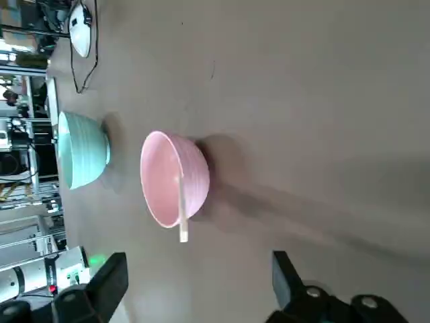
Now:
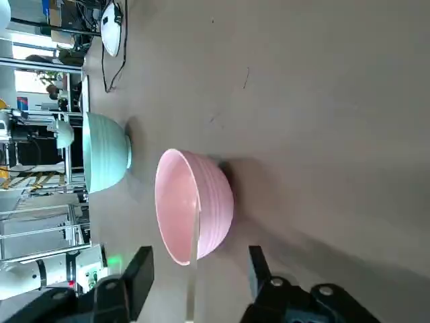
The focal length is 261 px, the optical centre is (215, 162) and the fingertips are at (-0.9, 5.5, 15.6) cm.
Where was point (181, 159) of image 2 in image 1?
[164, 139]
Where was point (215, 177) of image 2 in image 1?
[193, 152]
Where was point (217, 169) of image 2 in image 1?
[195, 147]
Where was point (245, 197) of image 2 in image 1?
[220, 168]
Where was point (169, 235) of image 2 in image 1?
[156, 207]
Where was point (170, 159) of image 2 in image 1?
[154, 140]
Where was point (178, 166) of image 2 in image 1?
[160, 147]
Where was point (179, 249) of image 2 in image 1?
[166, 216]
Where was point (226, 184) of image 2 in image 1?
[202, 158]
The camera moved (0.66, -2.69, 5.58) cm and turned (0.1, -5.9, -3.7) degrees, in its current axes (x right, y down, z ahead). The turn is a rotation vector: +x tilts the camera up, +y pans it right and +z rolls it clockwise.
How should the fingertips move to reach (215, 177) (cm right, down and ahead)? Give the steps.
Same point in image 1: (193, 152)
Lens distortion: small
With the camera's turn undone = (193, 152) rotated by (-0.1, 5.9, 3.7) degrees = (221, 152)
Disparity in y = 152 - 177 = -25 px
Pixels from centre = 152 - 162 = -10 px
Depth = (focal length * move down - pixels from centre * move ahead) / disparity = (261 * (-2.69) - (-10) * 5.58) / (-25) = (-702.09 - (-55.8)) / (-25) = -646.29 / (-25) = 25.9 cm
Right of the camera = (x - centre x) * depth / focal length = (215 - 215) * 25.9 / 261 = 0.0 cm
Down from the camera = (y - centre y) * depth / focal length = (177 - 162) * 25.9 / 261 = 1.5 cm
Offset = (right, down, depth) - fingertips = (0.0, 1.5, 25.9) - (-0.9, 5.5, 15.6) = (0.9, -4.0, 10.3) cm
Would closing now pinch that exact spot? no
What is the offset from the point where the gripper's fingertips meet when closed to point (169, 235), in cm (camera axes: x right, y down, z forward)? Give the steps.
Same point in image 1: (156, 207)
Lens distortion: small
With the camera's turn undone = (156, 207) rotated by (-0.1, 5.9, 3.7) degrees = (181, 204)
Disparity in y = 204 - 235 = -31 px
Pixels from centre = 204 - 162 = 42 px
Depth = (focal length * move down - pixels from centre * move ahead) / disparity = (261 * (-2.69) - 42 * 5.58) / (-31) = (-702.09 - 234.36) / (-31) = -936.45 / (-31) = 30.2 cm
Right of the camera = (x - centre x) * depth / focal length = (169 - 215) * 30.2 / 261 = -5.3 cm
Down from the camera = (y - centre y) * depth / focal length = (235 - 162) * 30.2 / 261 = 8.4 cm
Offset = (right, down, depth) - fingertips = (-5.3, 8.4, 30.2) - (-0.9, 5.5, 15.6) = (-4.4, 2.9, 14.6) cm
Would closing now pinch that exact spot? no
